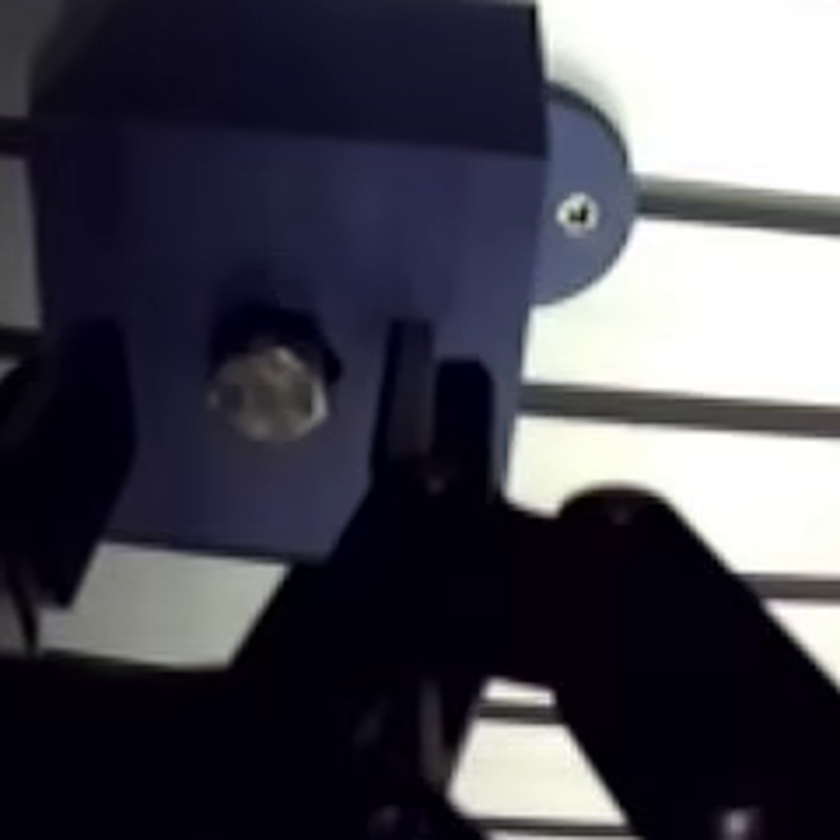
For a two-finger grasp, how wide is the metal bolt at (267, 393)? Roughly 1.6 centimeters.
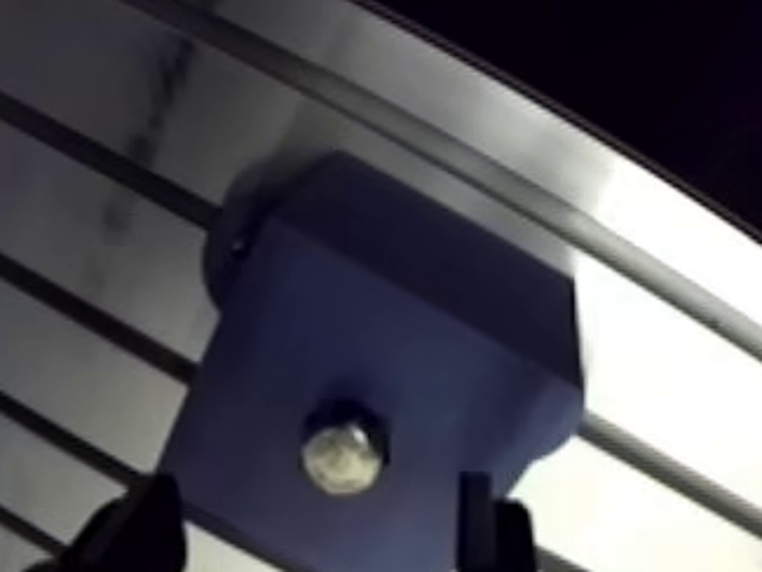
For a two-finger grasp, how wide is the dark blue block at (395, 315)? Roughly 7.5 centimeters.
